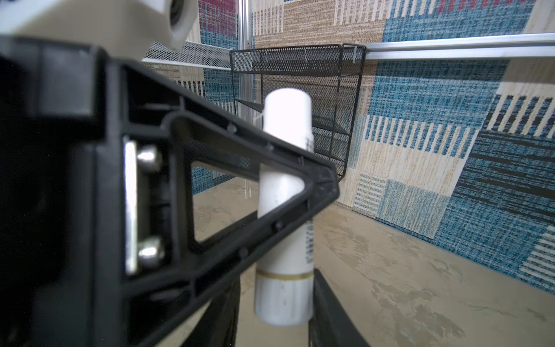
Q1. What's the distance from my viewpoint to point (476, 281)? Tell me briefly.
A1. Looking through the camera, point (476, 281) is about 14.6 in away.

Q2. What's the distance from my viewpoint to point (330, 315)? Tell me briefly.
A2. Looking through the camera, point (330, 315) is about 2.6 in away.

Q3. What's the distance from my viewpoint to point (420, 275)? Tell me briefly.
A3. Looking through the camera, point (420, 275) is about 14.9 in away.

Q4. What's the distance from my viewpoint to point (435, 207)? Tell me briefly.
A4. Looking through the camera, point (435, 207) is about 18.3 in away.

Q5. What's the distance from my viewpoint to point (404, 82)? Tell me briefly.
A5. Looking through the camera, point (404, 82) is about 17.3 in away.

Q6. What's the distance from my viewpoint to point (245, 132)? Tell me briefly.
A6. Looking through the camera, point (245, 132) is about 2.6 in away.

